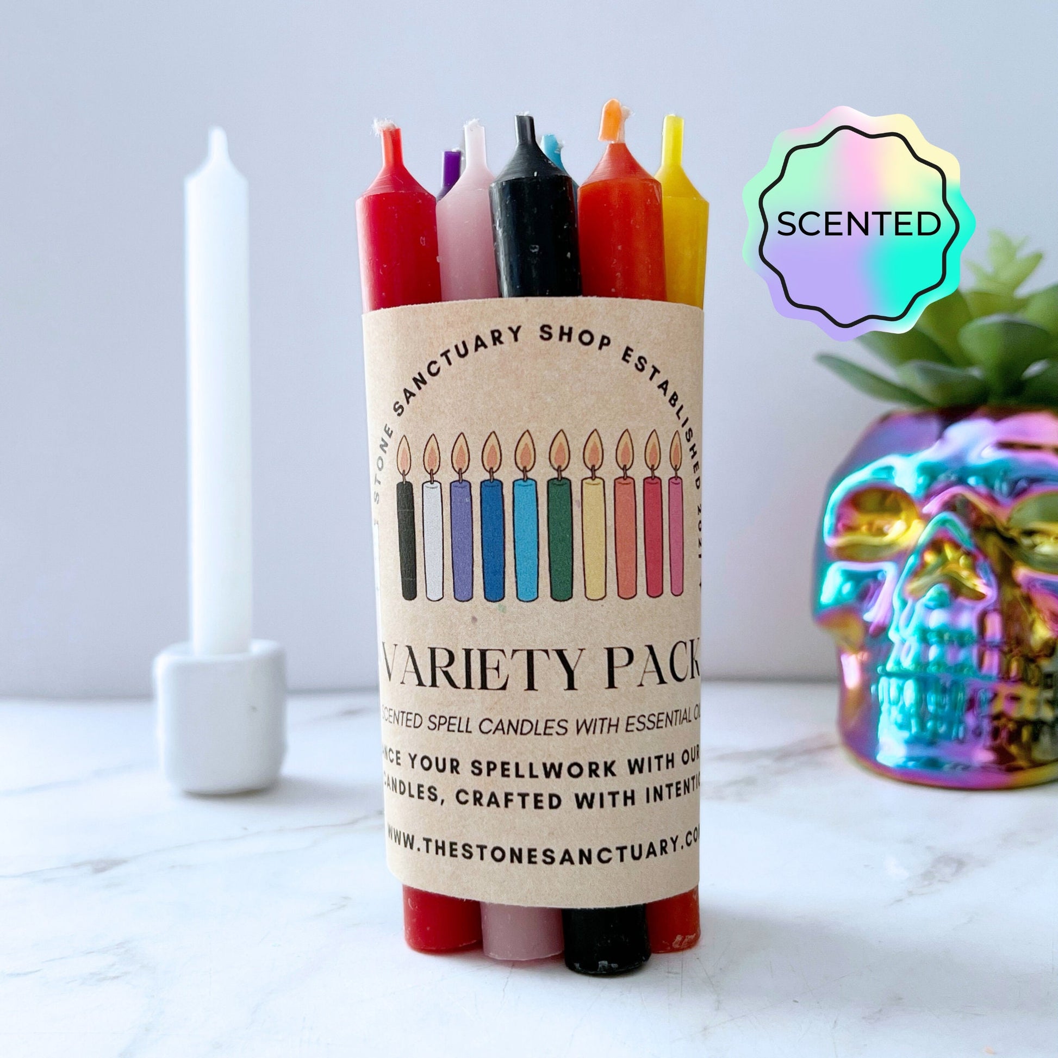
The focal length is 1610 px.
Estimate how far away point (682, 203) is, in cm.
20.4
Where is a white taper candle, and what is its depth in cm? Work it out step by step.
Location: (218, 399)
Opposite edges: (218, 128), (222, 653)
Size in pixels = sqrt((222 - 218)**2 + (653 - 128)**2) = 525 px
True size ~ 9.4 cm
Depth = focal length * true size / size in pixels = 1610 * 9.4 / 525 = 28.8 cm
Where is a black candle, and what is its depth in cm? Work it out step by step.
Location: (535, 224)
Opposite edges: (523, 114), (542, 296)
Size in pixels = sqrt((542 - 523)**2 + (296 - 114)**2) = 183 px
True size ~ 2.2 cm
Depth = focal length * true size / size in pixels = 1610 * 2.2 / 183 = 19.4 cm
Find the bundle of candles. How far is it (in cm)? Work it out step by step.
Location: (534, 258)
Opposite edges: (528, 118), (547, 957)
Size in pixels = sqrt((547 - 528)**2 + (957 - 118)**2) = 839 px
True size ~ 10.5 cm
Depth = focal length * true size / size in pixels = 1610 * 10.5 / 839 = 20.1 cm
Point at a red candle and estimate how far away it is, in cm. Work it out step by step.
Location: (389, 288)
Opposite edges: (389, 123), (439, 948)
Size in pixels = sqrt((439 - 389)**2 + (948 - 123)**2) = 827 px
True size ~ 10.4 cm
Depth = focal length * true size / size in pixels = 1610 * 10.4 / 827 = 20.2 cm
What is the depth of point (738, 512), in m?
0.37
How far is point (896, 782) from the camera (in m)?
0.29
